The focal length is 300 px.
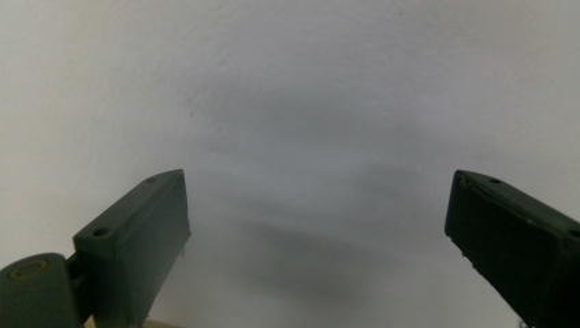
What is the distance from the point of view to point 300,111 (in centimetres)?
12.5

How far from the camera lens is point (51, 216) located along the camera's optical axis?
0.432ft

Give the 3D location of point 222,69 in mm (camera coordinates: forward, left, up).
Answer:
(119, 27, 38)

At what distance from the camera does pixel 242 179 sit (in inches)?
5.17

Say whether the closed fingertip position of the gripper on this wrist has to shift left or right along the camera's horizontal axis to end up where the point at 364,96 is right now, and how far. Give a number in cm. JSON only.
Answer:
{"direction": "right", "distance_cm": 2.3}

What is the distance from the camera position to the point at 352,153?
0.429 ft

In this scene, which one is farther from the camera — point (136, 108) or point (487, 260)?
point (136, 108)

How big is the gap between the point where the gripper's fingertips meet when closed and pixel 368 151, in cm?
3.4

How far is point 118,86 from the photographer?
0.389ft

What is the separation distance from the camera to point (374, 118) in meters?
0.127

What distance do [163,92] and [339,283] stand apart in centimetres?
12.1

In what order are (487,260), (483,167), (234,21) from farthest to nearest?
(483,167), (234,21), (487,260)

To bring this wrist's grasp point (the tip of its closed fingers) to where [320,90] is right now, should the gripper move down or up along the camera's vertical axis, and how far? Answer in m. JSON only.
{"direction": "up", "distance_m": 0.037}

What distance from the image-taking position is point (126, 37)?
0.374 ft

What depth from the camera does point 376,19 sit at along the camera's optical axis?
0.117m

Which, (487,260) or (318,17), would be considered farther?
(318,17)

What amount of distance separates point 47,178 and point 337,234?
131 millimetres

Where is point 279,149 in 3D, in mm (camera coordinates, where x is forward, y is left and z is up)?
(129, 4, 6)

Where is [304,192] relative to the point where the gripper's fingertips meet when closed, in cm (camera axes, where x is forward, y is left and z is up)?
(2.2, 0.2, -0.6)

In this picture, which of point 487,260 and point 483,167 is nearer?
point 487,260

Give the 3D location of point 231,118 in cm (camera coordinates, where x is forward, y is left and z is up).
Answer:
(12.4, 2.4, 1.9)

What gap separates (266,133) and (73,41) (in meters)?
0.082

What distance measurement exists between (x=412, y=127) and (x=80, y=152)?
0.142 meters

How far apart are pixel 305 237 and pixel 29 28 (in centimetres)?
13.9

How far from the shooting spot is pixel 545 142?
0.437 ft

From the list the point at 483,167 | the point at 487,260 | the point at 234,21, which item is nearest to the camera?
the point at 487,260
